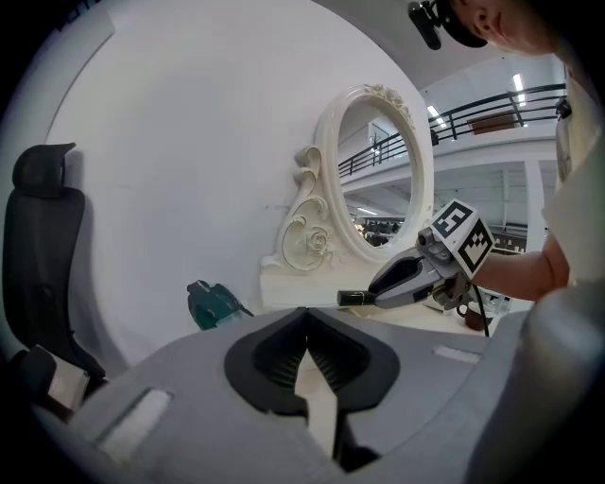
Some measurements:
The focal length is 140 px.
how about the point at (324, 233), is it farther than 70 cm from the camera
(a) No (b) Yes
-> (a) No
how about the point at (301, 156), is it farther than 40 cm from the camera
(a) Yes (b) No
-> (b) No
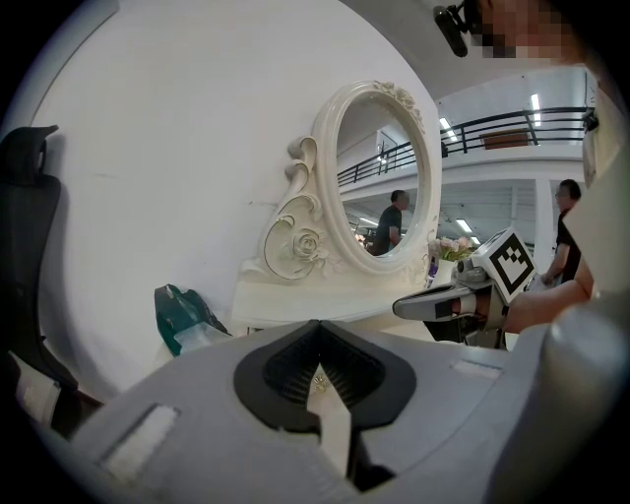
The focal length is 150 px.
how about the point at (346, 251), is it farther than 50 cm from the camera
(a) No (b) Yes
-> (a) No
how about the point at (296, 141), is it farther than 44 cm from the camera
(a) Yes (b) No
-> (b) No
